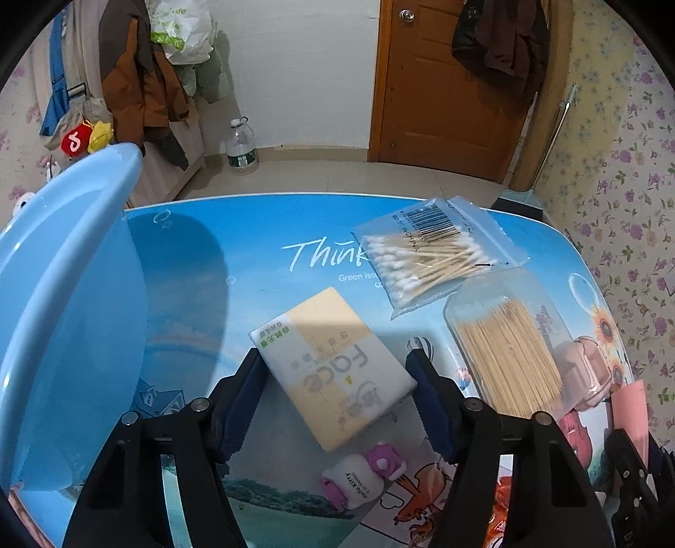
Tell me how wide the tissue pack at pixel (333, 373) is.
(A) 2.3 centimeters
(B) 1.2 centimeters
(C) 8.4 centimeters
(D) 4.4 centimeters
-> (D) 4.4 centimeters
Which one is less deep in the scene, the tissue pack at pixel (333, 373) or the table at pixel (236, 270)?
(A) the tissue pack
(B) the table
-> (A) the tissue pack
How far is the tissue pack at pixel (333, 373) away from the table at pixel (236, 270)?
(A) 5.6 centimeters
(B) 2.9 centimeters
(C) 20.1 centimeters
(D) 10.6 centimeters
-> (D) 10.6 centimeters
